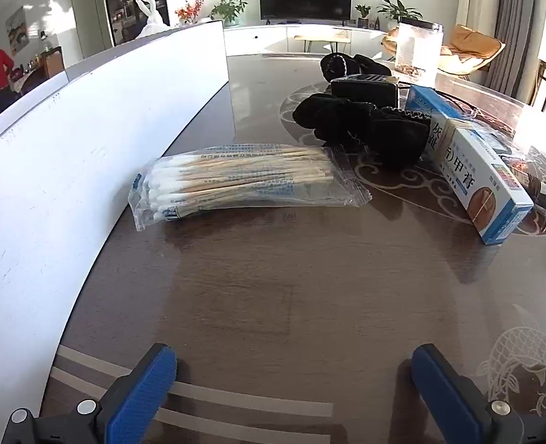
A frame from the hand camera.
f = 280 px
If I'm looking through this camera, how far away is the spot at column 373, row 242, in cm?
14 cm
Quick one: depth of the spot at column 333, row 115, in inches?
7 in
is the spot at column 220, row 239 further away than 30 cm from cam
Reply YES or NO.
NO
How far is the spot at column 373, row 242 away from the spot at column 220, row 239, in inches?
3 in
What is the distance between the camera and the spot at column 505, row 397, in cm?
7 cm
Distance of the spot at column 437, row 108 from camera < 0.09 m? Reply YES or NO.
NO
